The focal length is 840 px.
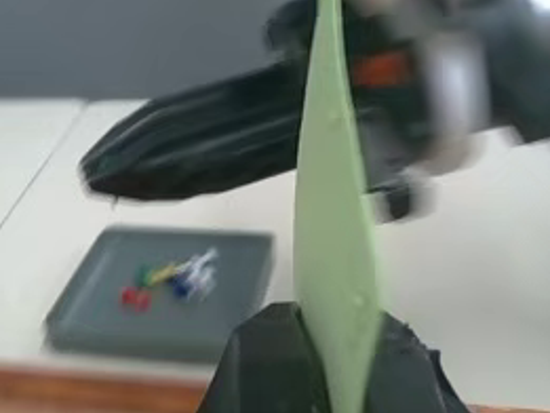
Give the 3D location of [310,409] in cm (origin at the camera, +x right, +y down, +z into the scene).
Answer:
(0.3, 1.7, 6.7)

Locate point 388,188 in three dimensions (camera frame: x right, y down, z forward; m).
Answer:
(0.036, -0.005, 0.266)

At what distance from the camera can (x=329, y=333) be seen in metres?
0.074

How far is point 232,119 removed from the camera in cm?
27.0

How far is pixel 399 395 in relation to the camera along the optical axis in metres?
0.068

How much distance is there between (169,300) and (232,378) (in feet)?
1.018

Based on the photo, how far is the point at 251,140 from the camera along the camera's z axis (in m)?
0.265

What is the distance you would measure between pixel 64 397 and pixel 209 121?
121 millimetres

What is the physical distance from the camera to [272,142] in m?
0.265

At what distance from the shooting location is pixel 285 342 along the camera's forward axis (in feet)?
0.248

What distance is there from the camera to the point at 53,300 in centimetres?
38.9

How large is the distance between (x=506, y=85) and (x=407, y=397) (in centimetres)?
21.7

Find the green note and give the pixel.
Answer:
(334, 220)

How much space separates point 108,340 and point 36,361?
0.033 metres

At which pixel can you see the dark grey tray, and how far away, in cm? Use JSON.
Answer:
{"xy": [95, 317], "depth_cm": 36.8}

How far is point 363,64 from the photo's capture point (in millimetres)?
261

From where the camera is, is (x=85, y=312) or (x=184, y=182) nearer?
(x=184, y=182)
